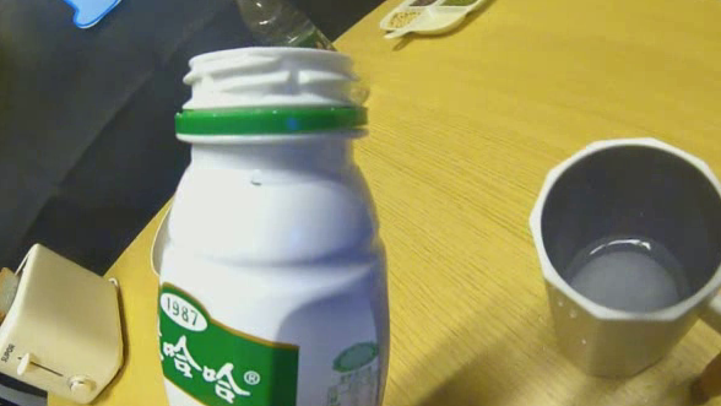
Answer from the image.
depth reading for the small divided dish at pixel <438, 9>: 523 millimetres
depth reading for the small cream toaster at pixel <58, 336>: 311 millimetres
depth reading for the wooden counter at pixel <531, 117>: 312 millimetres
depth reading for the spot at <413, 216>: 307 millimetres
